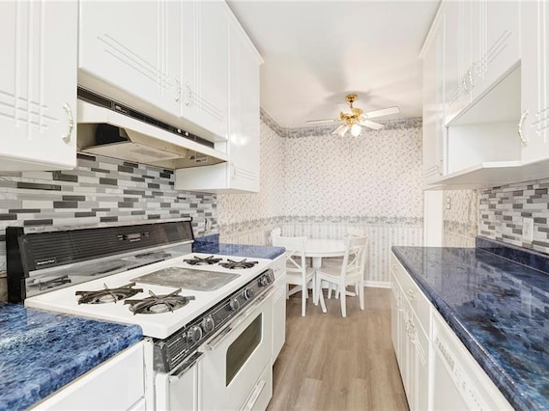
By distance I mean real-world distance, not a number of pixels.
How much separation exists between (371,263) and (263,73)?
9.60ft

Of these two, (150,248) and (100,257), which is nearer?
(100,257)

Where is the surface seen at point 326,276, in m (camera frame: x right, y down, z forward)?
(0.58, 0.79, 2.96)

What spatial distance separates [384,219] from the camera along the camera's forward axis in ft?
12.6

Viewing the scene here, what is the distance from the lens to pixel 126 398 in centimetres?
68

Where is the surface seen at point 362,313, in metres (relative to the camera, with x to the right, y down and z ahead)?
(0.99, 1.20, 2.94)

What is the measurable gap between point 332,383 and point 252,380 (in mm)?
784

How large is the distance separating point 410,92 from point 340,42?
1273mm

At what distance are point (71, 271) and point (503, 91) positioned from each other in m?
1.90

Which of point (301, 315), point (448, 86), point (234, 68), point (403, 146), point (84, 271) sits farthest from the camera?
point (403, 146)

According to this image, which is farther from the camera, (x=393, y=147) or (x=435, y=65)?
(x=393, y=147)

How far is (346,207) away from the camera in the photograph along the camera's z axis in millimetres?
4007

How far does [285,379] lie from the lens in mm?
1866

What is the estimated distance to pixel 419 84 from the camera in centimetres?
263

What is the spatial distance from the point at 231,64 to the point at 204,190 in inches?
33.6

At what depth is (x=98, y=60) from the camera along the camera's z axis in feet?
2.97

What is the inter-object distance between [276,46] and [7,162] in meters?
1.88

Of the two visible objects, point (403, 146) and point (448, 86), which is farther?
point (403, 146)

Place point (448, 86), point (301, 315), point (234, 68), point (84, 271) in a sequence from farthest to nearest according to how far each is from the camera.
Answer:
point (301, 315)
point (234, 68)
point (448, 86)
point (84, 271)

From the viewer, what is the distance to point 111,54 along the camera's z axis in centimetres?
95

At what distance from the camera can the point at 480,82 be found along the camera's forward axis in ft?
3.61

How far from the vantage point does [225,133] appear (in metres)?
1.71

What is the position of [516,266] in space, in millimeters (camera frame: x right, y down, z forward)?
(1277, 324, 1377)
